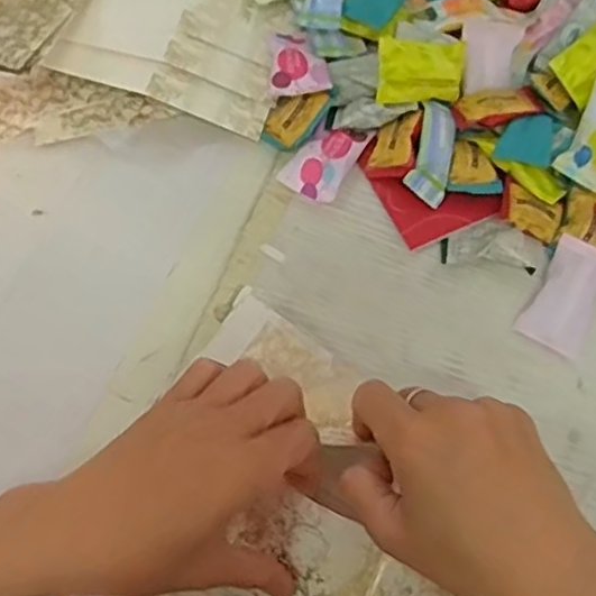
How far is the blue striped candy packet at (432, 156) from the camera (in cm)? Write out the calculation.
Opposite edges: (446, 105), (420, 199)
Physical size ≈ 5.9 cm
Size in pixels = √((446 - 420)² + (199 - 105)²) = 98 px
Focal length ≈ 720 px
Depth = focal length · physical size / size in pixels = 720 · 5.9 / 98 = 43.3 cm
